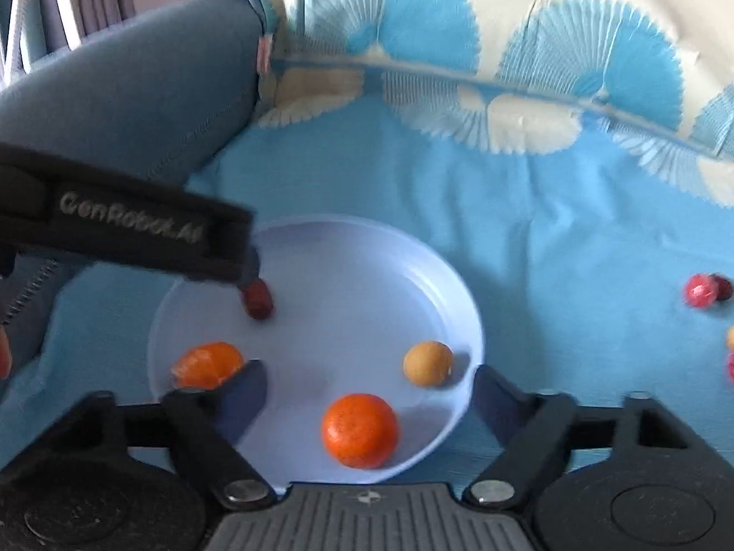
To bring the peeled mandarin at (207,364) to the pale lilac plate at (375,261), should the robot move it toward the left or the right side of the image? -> right
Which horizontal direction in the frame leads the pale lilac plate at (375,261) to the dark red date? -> left
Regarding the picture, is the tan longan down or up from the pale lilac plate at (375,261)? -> down
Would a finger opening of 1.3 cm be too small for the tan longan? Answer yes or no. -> yes
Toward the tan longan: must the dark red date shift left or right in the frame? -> right
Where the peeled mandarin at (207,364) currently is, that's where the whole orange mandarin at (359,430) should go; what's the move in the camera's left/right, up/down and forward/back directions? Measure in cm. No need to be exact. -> 8 to the left, 2 up and 2 forward
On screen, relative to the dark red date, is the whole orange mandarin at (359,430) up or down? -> down
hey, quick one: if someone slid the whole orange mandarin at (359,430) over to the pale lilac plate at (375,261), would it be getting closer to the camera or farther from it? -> farther
